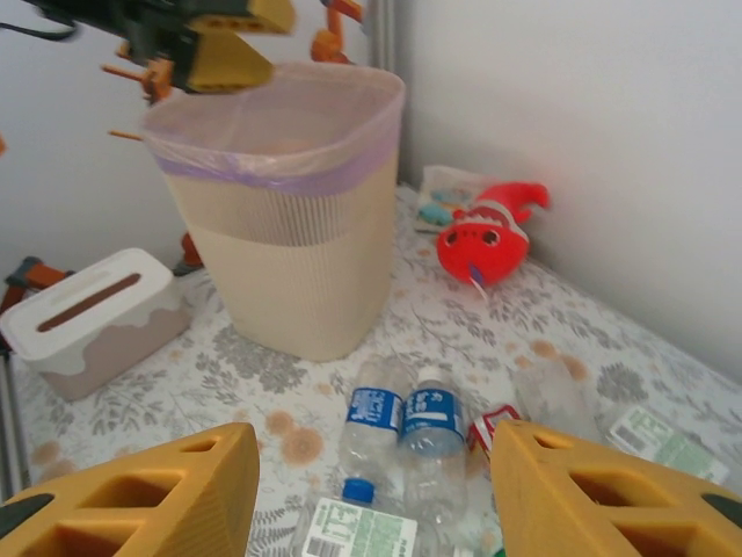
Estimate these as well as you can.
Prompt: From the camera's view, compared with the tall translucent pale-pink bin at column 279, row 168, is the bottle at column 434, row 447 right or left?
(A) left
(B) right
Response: (B) right

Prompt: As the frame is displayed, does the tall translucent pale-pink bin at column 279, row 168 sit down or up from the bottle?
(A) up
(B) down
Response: (A) up

